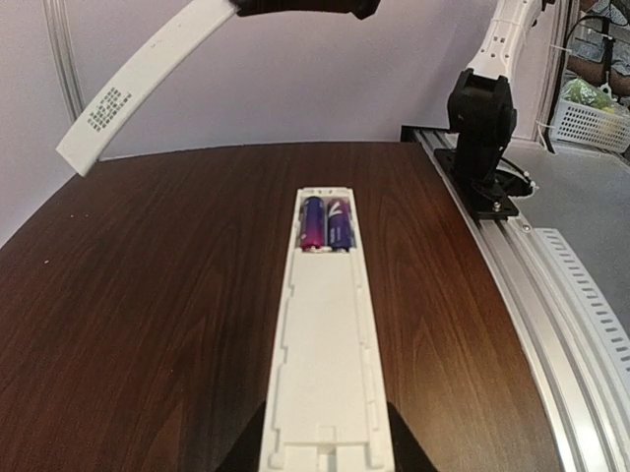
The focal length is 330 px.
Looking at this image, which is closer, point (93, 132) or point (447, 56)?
point (93, 132)

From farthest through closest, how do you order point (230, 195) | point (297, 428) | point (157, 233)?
point (230, 195) → point (157, 233) → point (297, 428)

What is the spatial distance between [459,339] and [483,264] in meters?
0.10

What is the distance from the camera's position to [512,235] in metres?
0.35

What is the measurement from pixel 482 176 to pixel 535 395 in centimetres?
30.7

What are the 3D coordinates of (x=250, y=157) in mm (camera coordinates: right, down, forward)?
(-122, -147, 532)

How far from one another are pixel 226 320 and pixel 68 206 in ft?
1.36

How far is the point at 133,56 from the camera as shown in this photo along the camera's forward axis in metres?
0.14

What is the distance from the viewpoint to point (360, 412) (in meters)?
0.07

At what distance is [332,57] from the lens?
0.54 metres

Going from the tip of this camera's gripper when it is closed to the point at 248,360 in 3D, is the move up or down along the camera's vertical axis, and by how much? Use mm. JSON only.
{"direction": "down", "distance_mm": 35}

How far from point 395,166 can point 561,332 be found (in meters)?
0.34

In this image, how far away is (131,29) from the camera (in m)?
0.49

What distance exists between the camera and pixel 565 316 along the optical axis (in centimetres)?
25.2

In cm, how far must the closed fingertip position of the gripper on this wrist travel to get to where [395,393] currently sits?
14.1

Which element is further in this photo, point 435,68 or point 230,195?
point 435,68

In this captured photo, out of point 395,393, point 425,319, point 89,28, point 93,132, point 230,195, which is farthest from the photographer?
point 89,28

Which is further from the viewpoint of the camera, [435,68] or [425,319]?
[435,68]

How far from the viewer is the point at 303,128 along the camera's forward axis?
620 mm

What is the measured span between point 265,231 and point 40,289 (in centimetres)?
29.3

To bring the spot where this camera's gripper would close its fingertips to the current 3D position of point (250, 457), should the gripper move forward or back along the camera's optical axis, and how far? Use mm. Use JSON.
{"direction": "back", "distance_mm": 29}

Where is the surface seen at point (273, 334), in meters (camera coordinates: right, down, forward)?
(-0.041, 0.072, 0.259)

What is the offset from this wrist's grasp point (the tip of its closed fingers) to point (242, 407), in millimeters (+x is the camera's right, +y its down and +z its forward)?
(-58, 60, 116)

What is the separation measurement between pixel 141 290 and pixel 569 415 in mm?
397

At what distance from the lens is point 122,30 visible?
486mm

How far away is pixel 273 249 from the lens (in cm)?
34.4

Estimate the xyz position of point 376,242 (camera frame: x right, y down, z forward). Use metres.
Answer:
(0.056, -0.004, 0.349)
